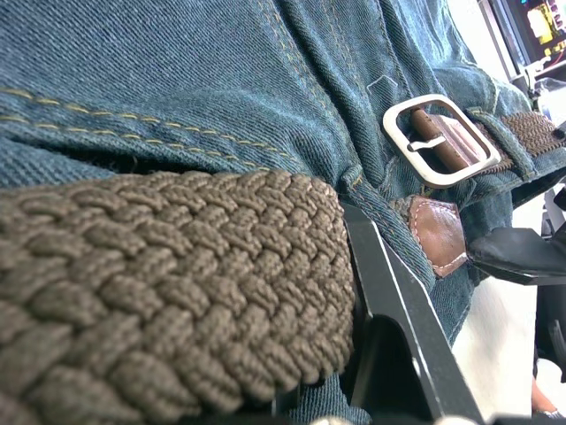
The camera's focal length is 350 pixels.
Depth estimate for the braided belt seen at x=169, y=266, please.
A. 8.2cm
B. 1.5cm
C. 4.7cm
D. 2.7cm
C
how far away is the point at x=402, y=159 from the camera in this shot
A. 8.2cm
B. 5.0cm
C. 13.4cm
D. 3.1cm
C
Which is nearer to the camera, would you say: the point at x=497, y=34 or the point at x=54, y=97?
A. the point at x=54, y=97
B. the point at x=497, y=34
A
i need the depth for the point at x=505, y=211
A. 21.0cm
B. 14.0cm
A
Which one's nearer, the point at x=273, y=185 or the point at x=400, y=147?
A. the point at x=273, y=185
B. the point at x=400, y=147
A
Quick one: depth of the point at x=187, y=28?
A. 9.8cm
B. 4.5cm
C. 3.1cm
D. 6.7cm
A
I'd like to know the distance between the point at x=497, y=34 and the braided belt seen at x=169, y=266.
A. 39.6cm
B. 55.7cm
B
